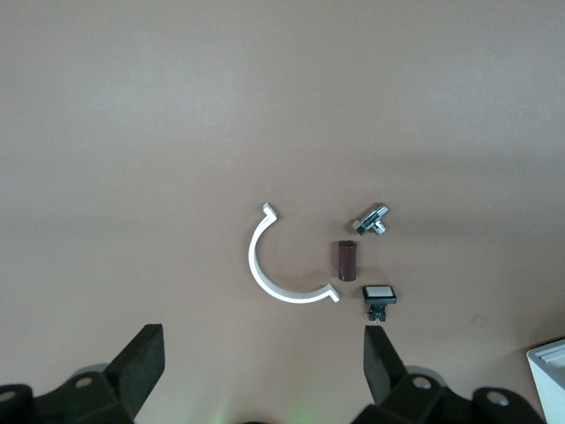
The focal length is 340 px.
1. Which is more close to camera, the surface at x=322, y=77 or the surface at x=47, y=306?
the surface at x=322, y=77
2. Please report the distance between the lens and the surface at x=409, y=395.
10.0 cm
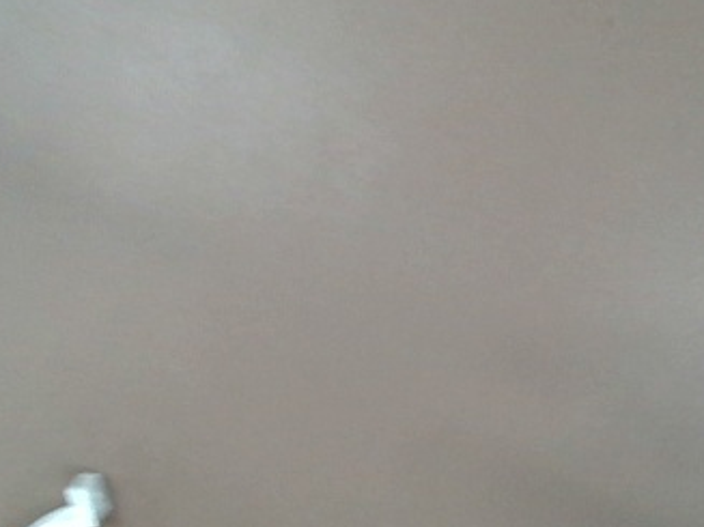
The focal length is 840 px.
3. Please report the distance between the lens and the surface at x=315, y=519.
49.6 cm
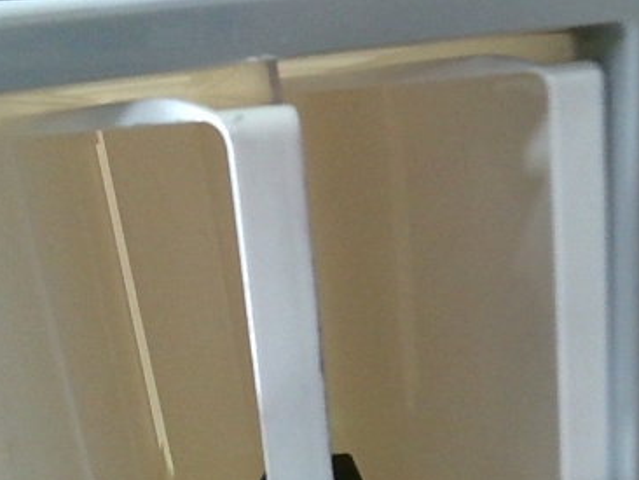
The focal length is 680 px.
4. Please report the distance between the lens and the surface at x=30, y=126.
17.9 cm
